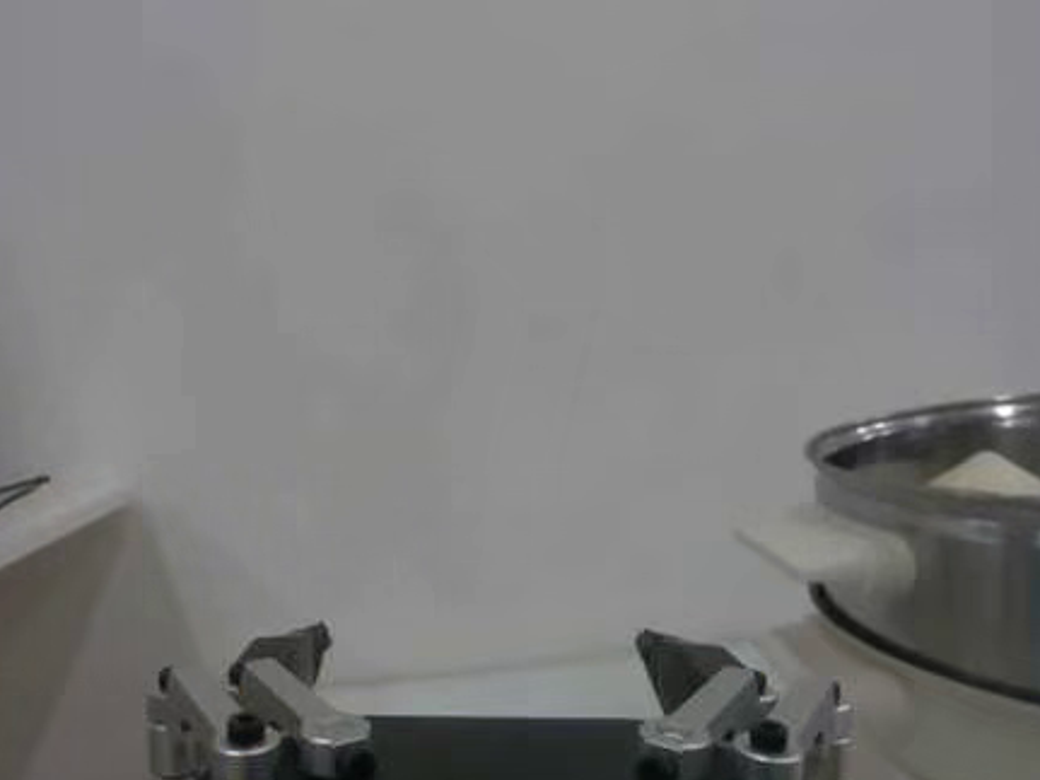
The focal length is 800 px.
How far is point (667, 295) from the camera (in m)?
0.663
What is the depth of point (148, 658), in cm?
72.1
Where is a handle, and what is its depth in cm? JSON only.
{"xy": [828, 551], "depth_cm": 32.9}
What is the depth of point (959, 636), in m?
0.303
